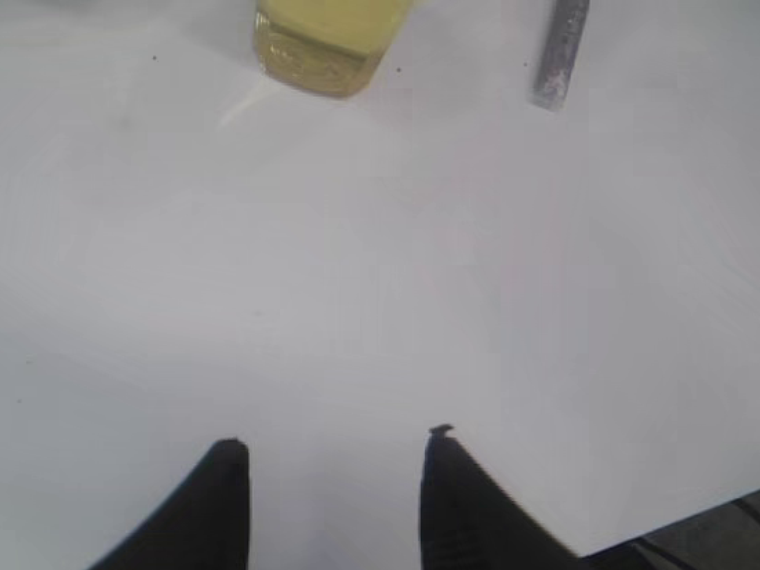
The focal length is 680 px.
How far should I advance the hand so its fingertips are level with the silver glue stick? 26.3 centimetres
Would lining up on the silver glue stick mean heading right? yep
